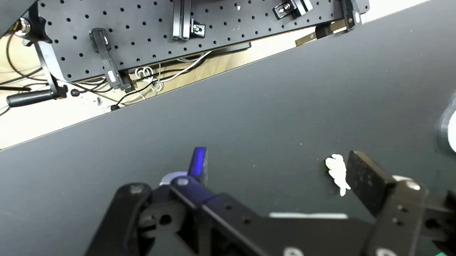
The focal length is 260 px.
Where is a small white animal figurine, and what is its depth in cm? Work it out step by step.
Pixel: (336, 171)
Endpoints: (331, 155), (346, 190)
Apparent span = √((346 - 331)² + (190 - 155)²) = 38 px
True span ≈ 9.5 cm
Distance = focal length × true span / apparent span = 260 × 9.5 / 38 = 65.0 cm
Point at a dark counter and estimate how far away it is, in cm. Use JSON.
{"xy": [257, 117], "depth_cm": 56.4}
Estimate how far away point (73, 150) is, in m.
0.483
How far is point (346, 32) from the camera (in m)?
0.584
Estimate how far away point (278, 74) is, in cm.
56.1
